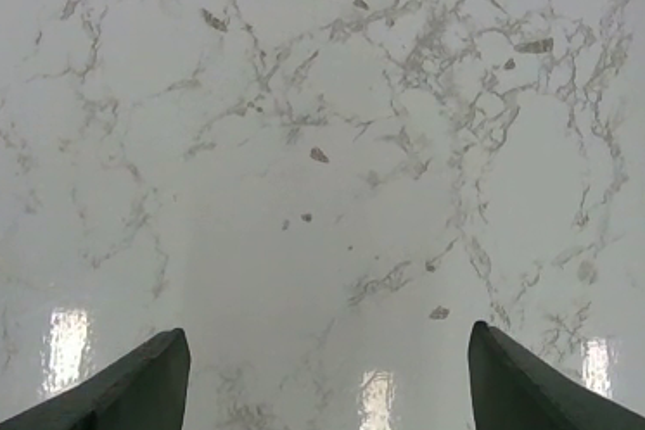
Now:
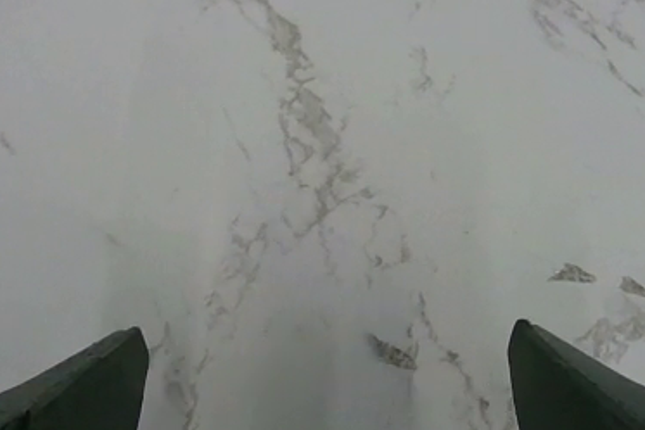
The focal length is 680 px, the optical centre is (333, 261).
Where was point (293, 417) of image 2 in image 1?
[154, 47]
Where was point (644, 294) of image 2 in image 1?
[366, 8]
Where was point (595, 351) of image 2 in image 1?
[331, 35]
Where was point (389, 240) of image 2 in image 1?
out of view
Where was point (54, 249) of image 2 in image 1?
out of view
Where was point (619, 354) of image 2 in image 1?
[345, 39]
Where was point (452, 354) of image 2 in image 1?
[248, 26]
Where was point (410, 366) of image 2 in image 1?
[224, 29]
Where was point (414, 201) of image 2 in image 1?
out of view
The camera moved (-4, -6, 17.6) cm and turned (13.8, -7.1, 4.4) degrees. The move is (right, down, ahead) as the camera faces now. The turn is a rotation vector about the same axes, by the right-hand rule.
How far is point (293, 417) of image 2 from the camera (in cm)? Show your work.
Same point in image 1: (154, 47)
Lens distortion: small
Without the rotation = (154, 47) rotated by (-13.8, 7.1, -4.4) degrees = (239, 231)
Shift in y = 231 − 417 = -186 px
Pixels from centre = 231 − 261 = -30 px
Depth = (focal length × move down − pixels from centre × move ahead) / shift = (680 × (-6) − (-30) × 17.6) / (-186) = (-4080 − (-528)) / (-186) = -3552 / (-186) = 19.1 cm
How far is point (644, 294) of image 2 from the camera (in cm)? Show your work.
Same point in image 1: (366, 8)
Lens distortion: small
Without the rotation = (366, 8) rotated by (-13.8, 7.1, -4.4) degrees = (435, 176)
Shift in x = 435 − 644 = -209 px
Pixels from centre = 435 − 333 = 102 px
Depth = (focal length × move right − pixels from centre × move ahead) / shift = (680 × (-4) − 102 × 17.6) / (-209) = (-2720 − 1795.2) / (-209) = -4515.2 / (-209) = 21.6 cm
